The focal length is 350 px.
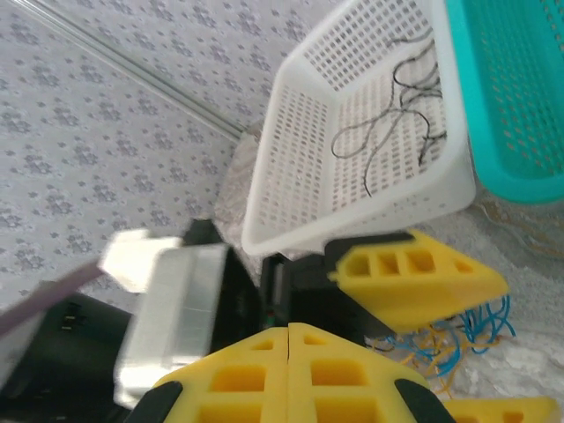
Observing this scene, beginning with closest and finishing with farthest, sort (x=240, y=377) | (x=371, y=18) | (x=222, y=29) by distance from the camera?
1. (x=240, y=377)
2. (x=371, y=18)
3. (x=222, y=29)

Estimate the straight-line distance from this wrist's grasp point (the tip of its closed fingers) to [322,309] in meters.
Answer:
0.063

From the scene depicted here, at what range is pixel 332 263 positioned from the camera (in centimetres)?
14.7

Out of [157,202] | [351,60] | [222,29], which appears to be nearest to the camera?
[351,60]

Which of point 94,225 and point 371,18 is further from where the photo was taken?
point 94,225

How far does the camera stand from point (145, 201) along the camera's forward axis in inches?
30.95

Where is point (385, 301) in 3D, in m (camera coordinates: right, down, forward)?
(0.043, 0.037, 0.143)

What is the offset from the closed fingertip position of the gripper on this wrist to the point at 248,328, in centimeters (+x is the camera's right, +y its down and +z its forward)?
(-1.3, 0.6, 2.8)

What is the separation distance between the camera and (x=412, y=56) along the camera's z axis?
0.461 metres

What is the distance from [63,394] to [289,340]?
112mm

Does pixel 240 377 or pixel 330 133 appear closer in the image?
pixel 240 377

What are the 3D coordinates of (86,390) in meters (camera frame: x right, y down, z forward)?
(-0.081, 0.073, 0.140)

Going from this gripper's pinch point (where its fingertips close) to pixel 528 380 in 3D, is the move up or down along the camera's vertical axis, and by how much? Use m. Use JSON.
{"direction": "down", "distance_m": 0.077}

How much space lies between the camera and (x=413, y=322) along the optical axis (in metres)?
0.154

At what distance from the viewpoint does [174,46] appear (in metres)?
0.711

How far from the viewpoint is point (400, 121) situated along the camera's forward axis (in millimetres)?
425

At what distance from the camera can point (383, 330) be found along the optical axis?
0.164m

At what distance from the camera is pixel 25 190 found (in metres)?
0.653

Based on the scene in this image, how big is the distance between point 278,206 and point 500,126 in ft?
0.877

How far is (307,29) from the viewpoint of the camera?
1.909 feet

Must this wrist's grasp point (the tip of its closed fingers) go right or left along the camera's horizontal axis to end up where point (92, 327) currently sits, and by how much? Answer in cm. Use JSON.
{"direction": "left", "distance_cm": 8.3}

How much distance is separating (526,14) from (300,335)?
420mm

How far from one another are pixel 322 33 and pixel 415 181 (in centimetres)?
35.2

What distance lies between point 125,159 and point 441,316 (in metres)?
0.769

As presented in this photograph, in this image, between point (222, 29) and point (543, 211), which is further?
point (222, 29)

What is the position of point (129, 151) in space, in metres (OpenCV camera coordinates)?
(-0.348, -0.138, 0.777)

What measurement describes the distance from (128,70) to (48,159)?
267 millimetres
